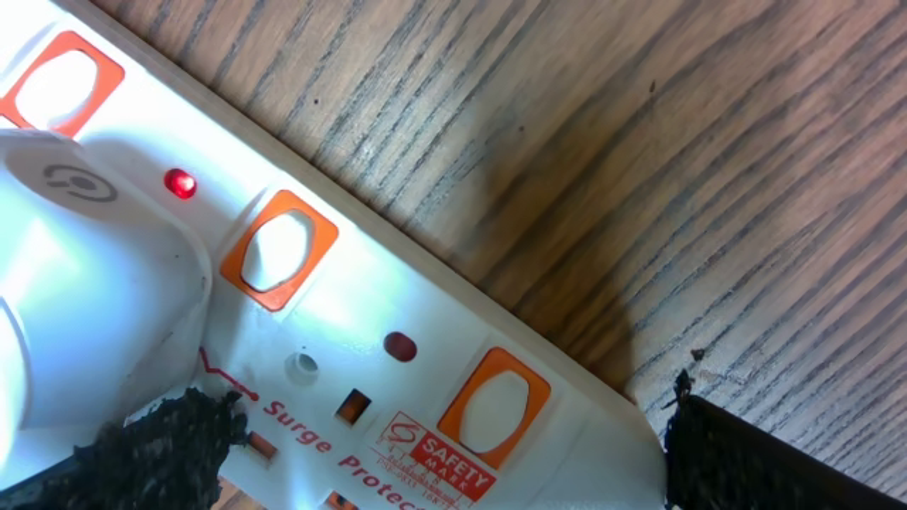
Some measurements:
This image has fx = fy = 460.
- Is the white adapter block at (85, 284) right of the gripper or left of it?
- left
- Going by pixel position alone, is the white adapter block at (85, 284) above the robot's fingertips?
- yes
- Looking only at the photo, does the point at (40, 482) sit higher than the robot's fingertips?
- no
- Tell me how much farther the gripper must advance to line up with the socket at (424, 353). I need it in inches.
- approximately 0.2 inches
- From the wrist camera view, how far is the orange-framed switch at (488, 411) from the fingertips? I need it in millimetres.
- approximately 8 millimetres
